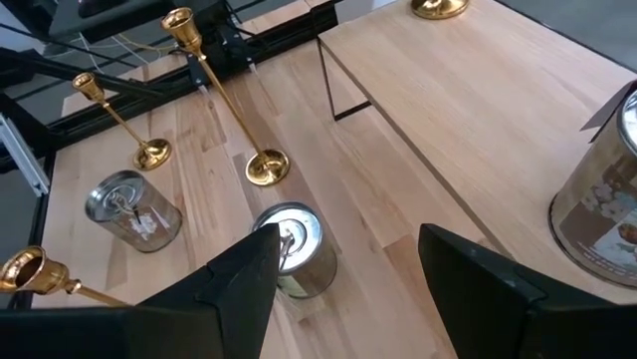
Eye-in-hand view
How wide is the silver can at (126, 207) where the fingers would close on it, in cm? 7.1 cm.
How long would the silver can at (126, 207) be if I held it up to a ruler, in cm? 11.3 cm.
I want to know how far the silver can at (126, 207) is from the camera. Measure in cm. 37.6 cm.
